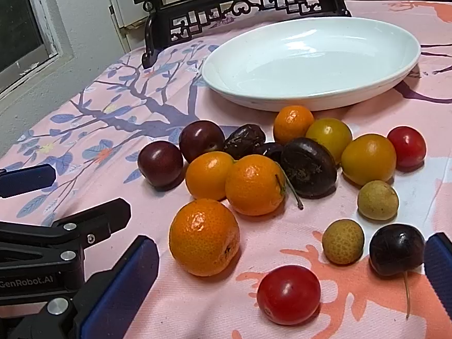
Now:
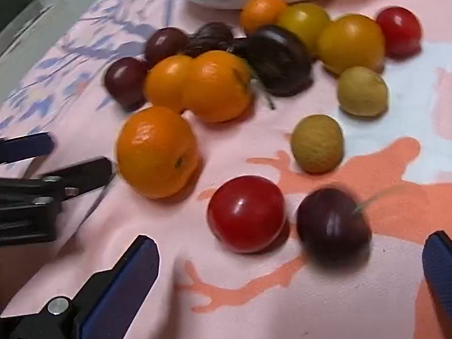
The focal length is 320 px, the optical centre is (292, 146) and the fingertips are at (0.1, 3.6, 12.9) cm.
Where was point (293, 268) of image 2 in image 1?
[325, 337]
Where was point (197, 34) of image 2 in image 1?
[234, 134]
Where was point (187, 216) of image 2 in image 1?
[229, 293]
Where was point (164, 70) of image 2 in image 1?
[205, 163]
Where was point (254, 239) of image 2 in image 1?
[297, 315]
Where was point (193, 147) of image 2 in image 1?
[237, 236]
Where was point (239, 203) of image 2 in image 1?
[287, 286]
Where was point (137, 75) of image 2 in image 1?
[172, 160]
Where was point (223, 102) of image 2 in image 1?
[262, 201]
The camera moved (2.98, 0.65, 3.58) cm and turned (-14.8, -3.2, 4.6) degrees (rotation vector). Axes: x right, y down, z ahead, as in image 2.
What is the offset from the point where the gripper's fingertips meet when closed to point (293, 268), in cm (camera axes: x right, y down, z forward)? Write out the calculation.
Same point in image 1: (325, 337)
Lens distortion: too large to triangulate
Estimated depth ~ 12.0 cm
Right of the camera ~ 0.0 cm
Down from the camera ~ 4.8 cm
Offset = (right, down, depth) - fingertips = (0.0, 4.8, 12.0) - (0.1, 3.6, 12.9) = (-0.1, 1.2, -0.9) cm
Is that point where the fingertips would close? yes
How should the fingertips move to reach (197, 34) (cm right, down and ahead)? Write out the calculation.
Same point in image 1: (234, 134)
Lens distortion: too large to triangulate
Estimated depth ~ 19.6 cm
Right of the camera ~ -6.3 cm
Down from the camera ~ -7.4 cm
Offset = (right, down, depth) - fingertips = (-6.3, -7.4, 19.6) - (0.1, 3.6, 12.9) = (-6.4, -11.0, 6.7) cm
Is that point where the fingertips would close? no
